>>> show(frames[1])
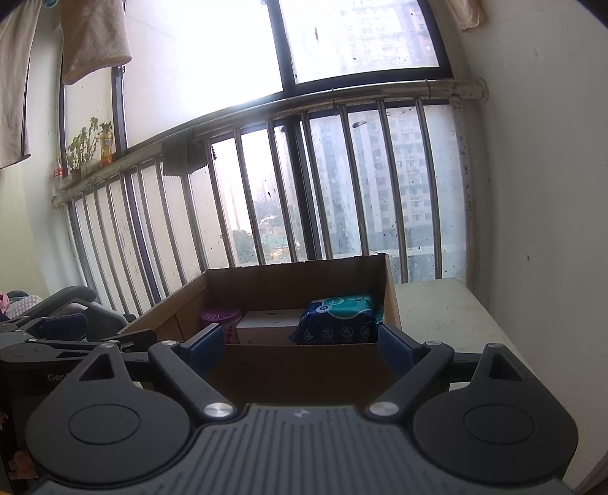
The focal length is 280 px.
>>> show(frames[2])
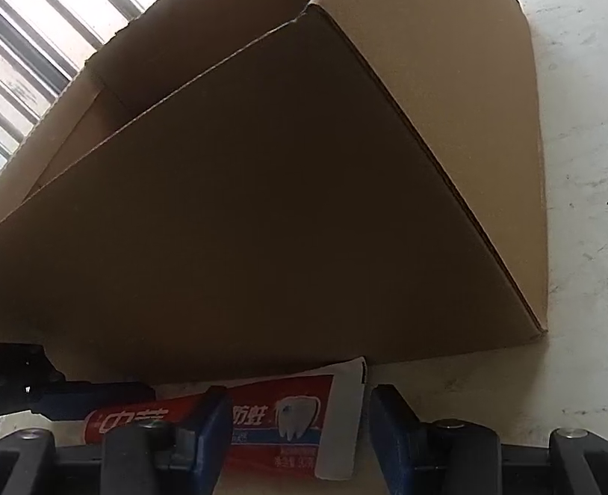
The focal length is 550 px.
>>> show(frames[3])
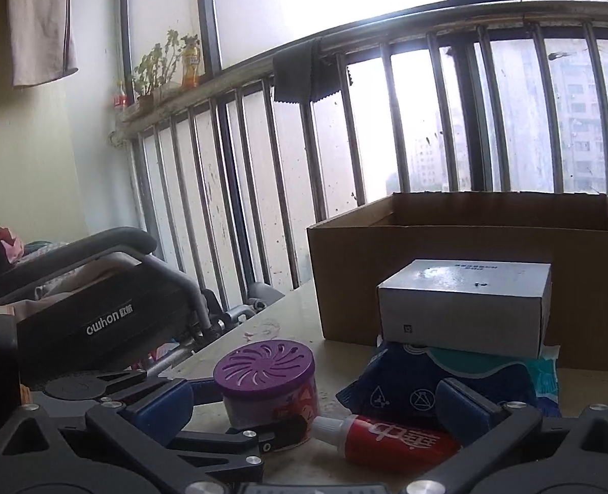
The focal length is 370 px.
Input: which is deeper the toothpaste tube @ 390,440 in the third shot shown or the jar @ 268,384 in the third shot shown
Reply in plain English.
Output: Of the toothpaste tube @ 390,440 in the third shot shown and the jar @ 268,384 in the third shot shown, the camera is farther from the jar.
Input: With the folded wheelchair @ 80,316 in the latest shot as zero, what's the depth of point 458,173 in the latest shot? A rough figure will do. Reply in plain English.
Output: The additional distance from the camera to point 458,173 in the latest shot, beyond the folded wheelchair @ 80,316 in the latest shot, is 295 millimetres.
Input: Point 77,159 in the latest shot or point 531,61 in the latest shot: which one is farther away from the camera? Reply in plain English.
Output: Of point 77,159 in the latest shot and point 531,61 in the latest shot, the more remote from the camera is point 77,159 in the latest shot.
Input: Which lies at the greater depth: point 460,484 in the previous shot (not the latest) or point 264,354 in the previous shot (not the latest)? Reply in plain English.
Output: Comparing point 264,354 in the previous shot (not the latest) and point 460,484 in the previous shot (not the latest), the more distant object is point 264,354 in the previous shot (not the latest).
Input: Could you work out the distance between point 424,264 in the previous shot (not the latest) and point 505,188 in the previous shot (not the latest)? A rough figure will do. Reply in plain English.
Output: The distance of point 424,264 in the previous shot (not the latest) from point 505,188 in the previous shot (not the latest) is about 30 millimetres.
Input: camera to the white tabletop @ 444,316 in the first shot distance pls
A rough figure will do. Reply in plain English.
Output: The z-distance from the camera to the white tabletop @ 444,316 in the first shot is 354 millimetres.
